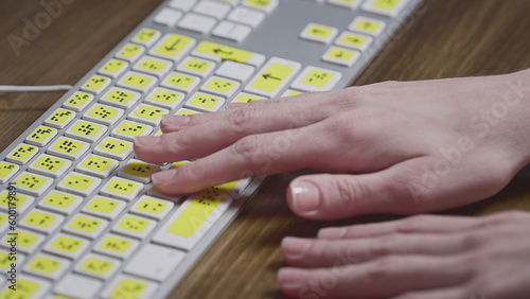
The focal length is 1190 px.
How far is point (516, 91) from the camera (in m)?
0.631
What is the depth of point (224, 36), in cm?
73.8
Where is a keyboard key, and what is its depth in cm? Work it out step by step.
Position in the image: (193, 218)
Endpoints: (159, 243), (227, 193)
Span in pixels = sqrt((227 - 159)^2 + (243 - 193)^2) = 84 px
Real span ≈ 4.2 cm
Distance from the camera = focal length * real span / span in pixels = 1190 * 4.2 / 84 = 59.5 cm
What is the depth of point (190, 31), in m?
0.747
